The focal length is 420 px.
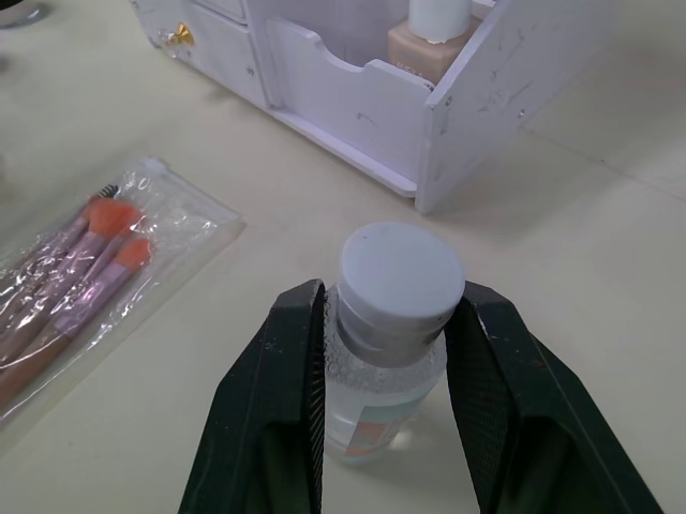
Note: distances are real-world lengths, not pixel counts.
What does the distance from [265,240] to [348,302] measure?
141 millimetres

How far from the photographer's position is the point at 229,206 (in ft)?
0.748

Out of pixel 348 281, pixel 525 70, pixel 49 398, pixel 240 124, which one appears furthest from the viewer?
pixel 240 124

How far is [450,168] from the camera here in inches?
8.04

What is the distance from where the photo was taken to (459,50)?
0.161 metres

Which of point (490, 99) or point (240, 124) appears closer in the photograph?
point (490, 99)

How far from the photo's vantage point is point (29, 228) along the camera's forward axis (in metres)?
0.228

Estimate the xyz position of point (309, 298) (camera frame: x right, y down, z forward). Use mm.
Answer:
(-6, 9, 82)

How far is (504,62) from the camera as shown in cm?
17.9

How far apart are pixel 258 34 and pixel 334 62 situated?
0.165 ft

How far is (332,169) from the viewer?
0.239 m

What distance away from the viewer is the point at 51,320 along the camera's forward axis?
0.619 ft

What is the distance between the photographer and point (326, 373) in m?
0.092

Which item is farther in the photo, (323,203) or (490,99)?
(323,203)

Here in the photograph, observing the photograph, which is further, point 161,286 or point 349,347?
point 161,286

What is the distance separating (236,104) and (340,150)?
0.097m

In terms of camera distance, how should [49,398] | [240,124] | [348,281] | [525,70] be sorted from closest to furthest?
[348,281] < [49,398] < [525,70] < [240,124]

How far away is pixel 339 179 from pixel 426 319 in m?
0.170

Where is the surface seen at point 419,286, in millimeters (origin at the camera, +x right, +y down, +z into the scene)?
(14, 7, 77)

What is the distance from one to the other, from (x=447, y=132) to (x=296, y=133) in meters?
0.112

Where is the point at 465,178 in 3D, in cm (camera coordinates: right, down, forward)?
(6.6, -3.9, 22.5)

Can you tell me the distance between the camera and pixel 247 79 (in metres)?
0.252

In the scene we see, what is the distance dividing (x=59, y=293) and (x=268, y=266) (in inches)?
3.91
